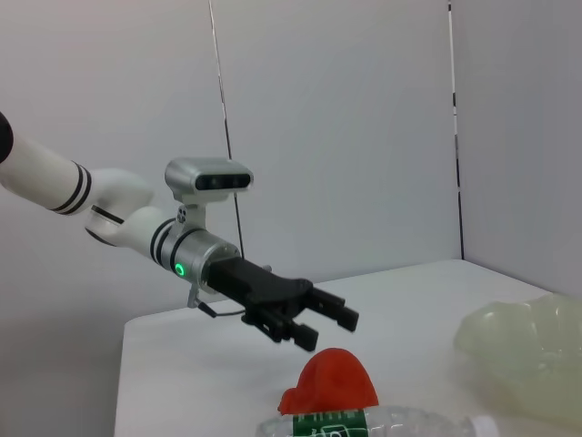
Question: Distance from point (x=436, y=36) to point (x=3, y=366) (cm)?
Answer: 87.6 cm

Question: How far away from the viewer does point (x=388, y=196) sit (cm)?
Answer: Roughly 96.9 cm from the viewpoint.

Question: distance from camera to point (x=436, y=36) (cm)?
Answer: 93.8 cm from the camera.

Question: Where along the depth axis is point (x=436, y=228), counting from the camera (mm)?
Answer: Approximately 998 mm.

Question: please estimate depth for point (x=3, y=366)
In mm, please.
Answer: It's roughly 856 mm from the lens.

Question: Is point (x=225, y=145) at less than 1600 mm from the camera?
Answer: yes

